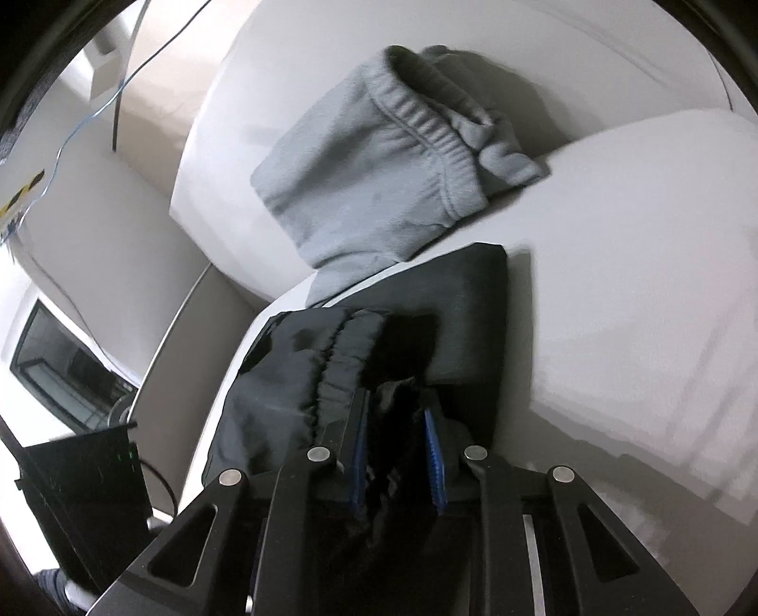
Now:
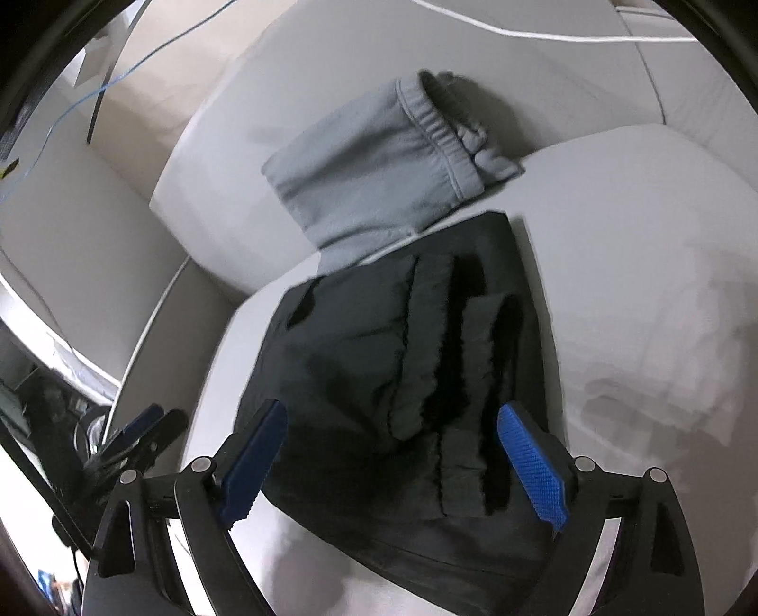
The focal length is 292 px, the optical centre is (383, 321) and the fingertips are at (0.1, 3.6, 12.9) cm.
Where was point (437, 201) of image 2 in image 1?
[422, 221]
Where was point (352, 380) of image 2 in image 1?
[270, 455]
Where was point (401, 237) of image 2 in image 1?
[387, 265]
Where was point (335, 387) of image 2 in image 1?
[257, 460]
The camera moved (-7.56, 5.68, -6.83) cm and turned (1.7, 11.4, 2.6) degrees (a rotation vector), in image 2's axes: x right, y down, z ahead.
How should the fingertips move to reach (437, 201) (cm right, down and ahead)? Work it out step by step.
In image 1: (422, 221)
Lens distortion: small
Corrected for the turn = (422, 221) rotated by (-1.7, -11.4, -2.6) degrees = (359, 231)
Shift in x = 359 - 437 = -78 px
Pixels from centre = 359 - 383 = -24 px
Depth = (focal length * move right - pixels from centre * move ahead) / shift = (292 * (-7.56) - (-24) * (-6.83)) / (-78) = (-2207.52 - 163.92) / (-78) = -2371.44 / (-78) = 30.4 cm
Right of the camera ~ 6.0 cm
Down from the camera ~ -13.5 cm
Offset = (right, down, depth) - fingertips = (6.0, -13.5, 30.4) - (0.1, 3.6, 12.9) = (5.9, -17.1, 17.5) cm
Between the fingers? no
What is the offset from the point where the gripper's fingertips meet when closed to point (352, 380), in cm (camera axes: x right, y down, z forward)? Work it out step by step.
In image 1: (270, 455)
Lens distortion: too large to triangulate
Depth ~ 19.8 cm
Right of the camera = (x - centre x) * depth / focal length = (352 - 383) * 19.8 / 292 = -2.1 cm
Down from the camera = (y - centre y) * depth / focal length = (380 - 321) * 19.8 / 292 = 4.0 cm
Offset = (right, down, depth) - fingertips = (-2.1, 4.0, 19.8) - (0.1, 3.6, 12.9) = (-2.2, 0.4, 6.9) cm
Between the fingers? no
